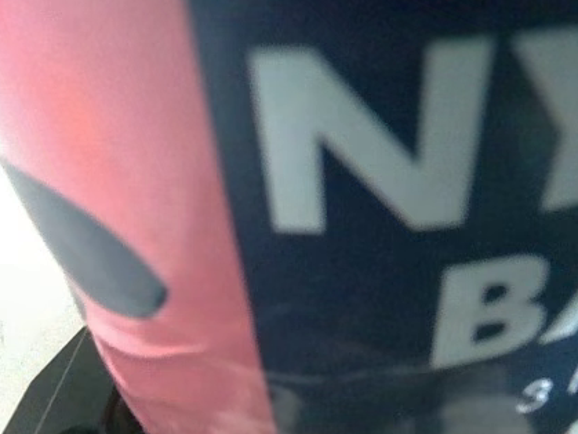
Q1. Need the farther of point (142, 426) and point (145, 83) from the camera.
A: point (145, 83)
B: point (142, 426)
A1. B

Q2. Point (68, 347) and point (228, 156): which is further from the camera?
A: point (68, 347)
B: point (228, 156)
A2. A

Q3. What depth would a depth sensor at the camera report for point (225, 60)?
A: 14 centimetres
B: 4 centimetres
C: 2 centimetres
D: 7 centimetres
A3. B

